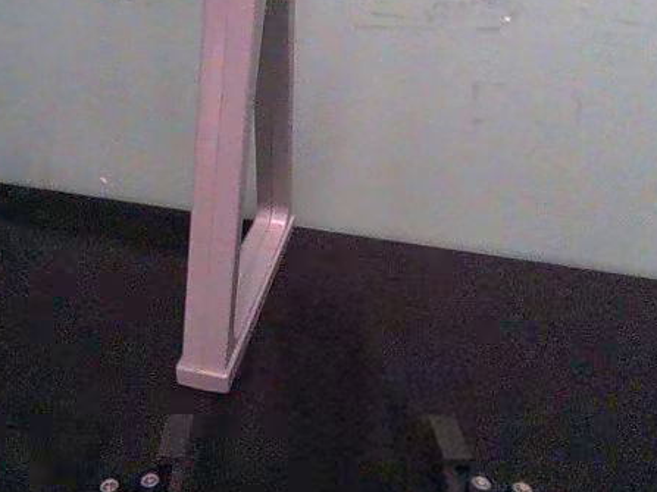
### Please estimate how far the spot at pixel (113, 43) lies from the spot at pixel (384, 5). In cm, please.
approximately 18.0 cm

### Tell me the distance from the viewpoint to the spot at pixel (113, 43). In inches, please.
approximately 15.0 in

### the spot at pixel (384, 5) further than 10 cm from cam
yes

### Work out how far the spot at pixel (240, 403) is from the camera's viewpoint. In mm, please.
approximately 260 mm

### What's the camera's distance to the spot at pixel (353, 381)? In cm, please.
approximately 28.1 cm

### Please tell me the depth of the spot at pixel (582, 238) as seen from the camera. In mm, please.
approximately 401 mm

